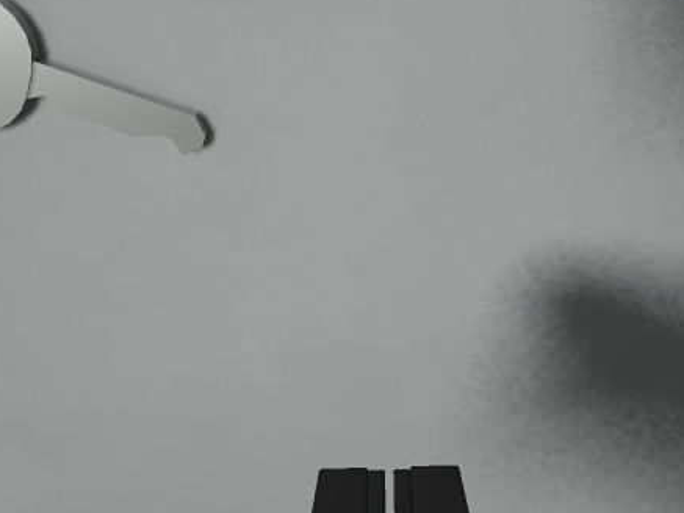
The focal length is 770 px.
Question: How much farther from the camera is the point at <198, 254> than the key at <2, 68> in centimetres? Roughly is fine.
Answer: 2 centimetres

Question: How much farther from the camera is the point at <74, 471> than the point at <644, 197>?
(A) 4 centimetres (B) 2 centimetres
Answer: A

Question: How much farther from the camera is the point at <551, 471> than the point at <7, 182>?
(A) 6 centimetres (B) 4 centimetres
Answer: B

